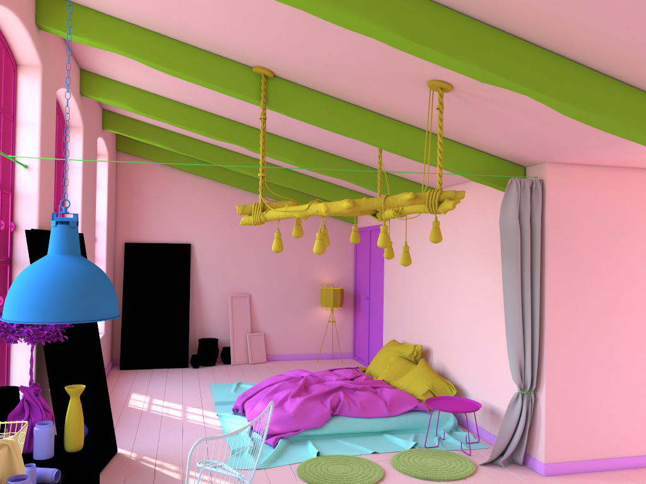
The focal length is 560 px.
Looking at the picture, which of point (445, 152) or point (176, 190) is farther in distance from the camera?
point (176, 190)

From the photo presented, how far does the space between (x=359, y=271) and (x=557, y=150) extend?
620cm

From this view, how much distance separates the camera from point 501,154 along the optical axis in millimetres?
5380

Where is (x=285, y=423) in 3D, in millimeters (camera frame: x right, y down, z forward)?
(-406, 1900, 6055)

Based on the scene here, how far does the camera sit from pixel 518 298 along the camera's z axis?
17.2 feet

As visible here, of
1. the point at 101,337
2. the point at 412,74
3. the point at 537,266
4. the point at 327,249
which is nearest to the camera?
the point at 412,74

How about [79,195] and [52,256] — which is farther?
[79,195]

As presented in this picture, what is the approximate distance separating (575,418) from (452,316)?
2050mm

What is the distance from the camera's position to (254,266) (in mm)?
10595

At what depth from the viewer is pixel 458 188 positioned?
693 centimetres

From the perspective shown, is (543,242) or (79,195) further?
(79,195)

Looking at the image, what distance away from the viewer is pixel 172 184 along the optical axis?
1024cm

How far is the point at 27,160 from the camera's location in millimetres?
4725

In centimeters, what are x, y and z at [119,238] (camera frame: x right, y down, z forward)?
(-364, -18, 1001)

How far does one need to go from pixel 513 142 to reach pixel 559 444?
9.36ft

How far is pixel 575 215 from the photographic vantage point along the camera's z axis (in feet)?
17.4

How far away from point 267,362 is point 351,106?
6543 mm

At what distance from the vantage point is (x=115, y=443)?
558cm

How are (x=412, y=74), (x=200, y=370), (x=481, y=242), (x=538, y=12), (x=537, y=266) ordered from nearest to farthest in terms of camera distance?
(x=538, y=12) → (x=412, y=74) → (x=537, y=266) → (x=481, y=242) → (x=200, y=370)

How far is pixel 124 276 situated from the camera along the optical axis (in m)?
9.87

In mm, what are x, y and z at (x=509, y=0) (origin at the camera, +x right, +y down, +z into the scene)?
(979, -1305, 2939)

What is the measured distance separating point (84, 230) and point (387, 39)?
513 cm

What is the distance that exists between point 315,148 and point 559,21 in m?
4.32
